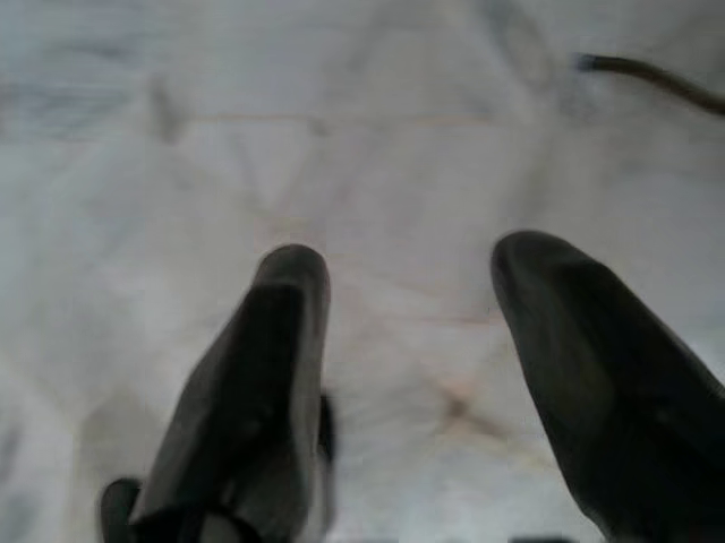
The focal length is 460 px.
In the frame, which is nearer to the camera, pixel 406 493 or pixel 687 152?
pixel 406 493

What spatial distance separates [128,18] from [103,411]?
0.64 meters

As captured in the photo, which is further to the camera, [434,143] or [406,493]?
[434,143]

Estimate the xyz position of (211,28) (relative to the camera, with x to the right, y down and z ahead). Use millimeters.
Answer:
(-253, -397, 773)

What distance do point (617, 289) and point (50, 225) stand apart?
0.87 metres

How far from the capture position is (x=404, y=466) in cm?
60.4

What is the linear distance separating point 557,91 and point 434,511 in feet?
2.25

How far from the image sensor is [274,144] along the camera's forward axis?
738 millimetres

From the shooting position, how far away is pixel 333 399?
2.033ft

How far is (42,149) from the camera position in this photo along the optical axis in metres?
0.75

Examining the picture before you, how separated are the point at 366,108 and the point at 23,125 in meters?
0.57

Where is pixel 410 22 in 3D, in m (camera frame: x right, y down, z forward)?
(0.084, -0.412, 0.780)

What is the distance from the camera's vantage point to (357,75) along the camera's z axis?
2.500 feet

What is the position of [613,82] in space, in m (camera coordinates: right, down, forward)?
(0.436, -0.314, 0.789)

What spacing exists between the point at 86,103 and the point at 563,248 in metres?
0.88

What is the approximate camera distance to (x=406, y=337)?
64.4cm

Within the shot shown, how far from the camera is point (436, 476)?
0.60 meters

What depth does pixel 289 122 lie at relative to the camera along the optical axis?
2.443ft

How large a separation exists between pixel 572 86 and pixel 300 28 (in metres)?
0.47

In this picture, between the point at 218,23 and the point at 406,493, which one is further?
the point at 218,23

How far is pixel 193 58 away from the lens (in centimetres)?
76.4
